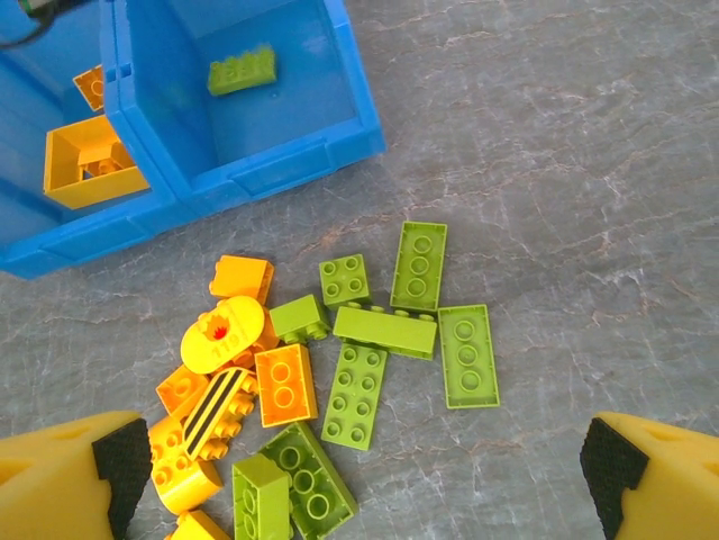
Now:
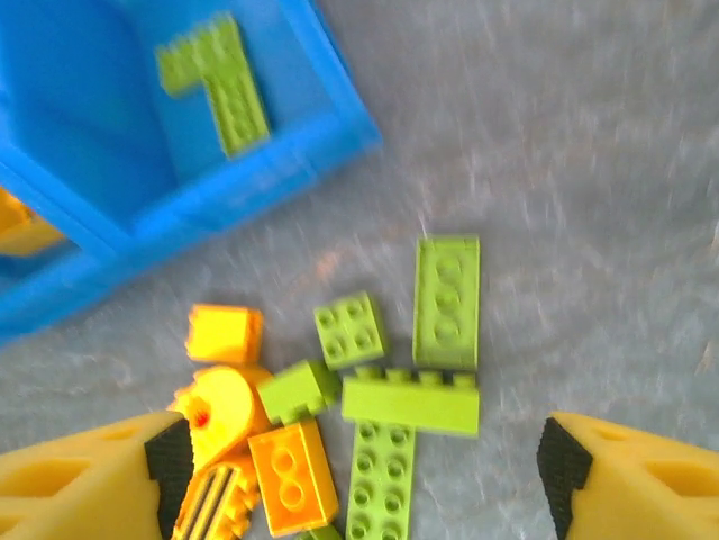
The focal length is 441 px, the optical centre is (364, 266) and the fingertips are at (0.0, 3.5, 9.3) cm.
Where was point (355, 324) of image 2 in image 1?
[351, 274]
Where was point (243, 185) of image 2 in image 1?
[282, 165]
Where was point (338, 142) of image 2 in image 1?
[358, 144]
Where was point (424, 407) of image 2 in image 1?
[395, 331]
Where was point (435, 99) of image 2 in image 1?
[425, 134]
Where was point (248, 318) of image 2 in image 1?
[265, 266]
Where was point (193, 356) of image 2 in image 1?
[214, 293]
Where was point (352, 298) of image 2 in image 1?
[350, 257]
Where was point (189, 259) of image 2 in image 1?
[218, 224]
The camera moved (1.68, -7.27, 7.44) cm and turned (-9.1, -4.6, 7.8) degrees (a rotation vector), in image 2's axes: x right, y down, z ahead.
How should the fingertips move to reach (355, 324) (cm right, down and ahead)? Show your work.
Match in image 1: (351, 274)
Lens distortion: small
With the camera's turn undone = (351, 274) rotated by (9.1, 4.6, -7.8) degrees = (383, 203)
Parallax in y = 203 − 324 = -121 px
Pixels from centre = 203 − 266 = -63 px
Depth = (focal length × move down − pixels from centre × move ahead) ÷ parallax = (441 × (-7.27) − (-63) × 7.44) ÷ (-121) = (-3206.07 − (-468.72)) ÷ (-121) = -2737.35 ÷ (-121) = 22.6 cm
Right of the camera = (x − centre x) × depth ÷ focal length = (355 − 364) × 22.6 ÷ 441 = -0.5 cm
Down from the camera = (y − centre y) × depth ÷ focal length = (324 − 266) × 22.6 ÷ 441 = 3.0 cm
From the fingertips = (right, down, depth) − fingertips = (-0.5, 3.0, 22.6) − (0.0, 3.5, 9.3) = (-0.5, -0.5, 13.3) cm
Between the fingers? no
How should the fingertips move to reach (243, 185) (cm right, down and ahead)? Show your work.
Match in image 1: (282, 165)
Lens distortion: small
With the camera's turn undone = (282, 165) rotated by (9.1, 4.6, -7.8) degrees = (297, 100)
Parallax in y = 100 − 185 = -85 px
Pixels from centre = 100 − 266 = -166 px
Depth = (focal length × move down − pixels from centre × move ahead) ÷ parallax = (441 × (-7.27) − (-166) × 7.44) ÷ (-85) = (-3206.07 − (-1235.04)) ÷ (-85) = -1971.03 ÷ (-85) = 23.2 cm
Right of the camera = (x − centre x) × depth ÷ focal length = (243 − 364) × 23.2 ÷ 441 = -6.4 cm
Down from the camera = (y − centre y) × depth ÷ focal length = (185 − 266) × 23.2 ÷ 441 = -4.3 cm
From the fingertips = (right, down, depth) − fingertips = (-6.4, -4.3, 23.2) − (0.0, 3.5, 9.3) = (-6.4, -7.8, 13.9) cm
Between the fingers? no
